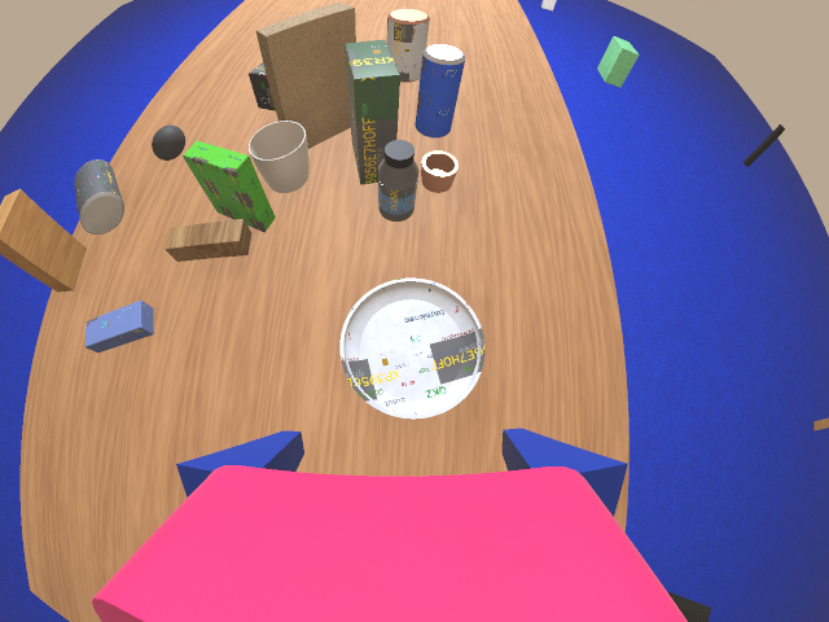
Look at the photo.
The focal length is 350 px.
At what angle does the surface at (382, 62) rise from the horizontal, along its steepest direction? 0°.
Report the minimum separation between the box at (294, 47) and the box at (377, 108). 28 mm.
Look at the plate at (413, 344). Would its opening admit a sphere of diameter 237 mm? No.
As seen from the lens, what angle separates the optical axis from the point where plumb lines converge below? 21°.
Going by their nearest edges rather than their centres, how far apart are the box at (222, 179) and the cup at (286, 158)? 27 mm.
